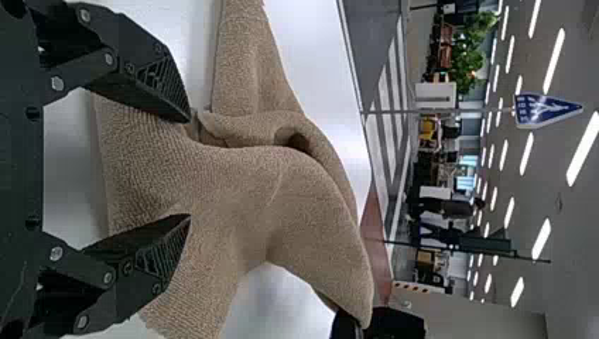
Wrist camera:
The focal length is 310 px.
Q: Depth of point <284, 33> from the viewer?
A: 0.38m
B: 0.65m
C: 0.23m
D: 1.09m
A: A
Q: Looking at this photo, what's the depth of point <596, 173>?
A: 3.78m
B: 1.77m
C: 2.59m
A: A
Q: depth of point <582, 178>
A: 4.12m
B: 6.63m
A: A
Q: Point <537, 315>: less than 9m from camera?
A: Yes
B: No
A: A
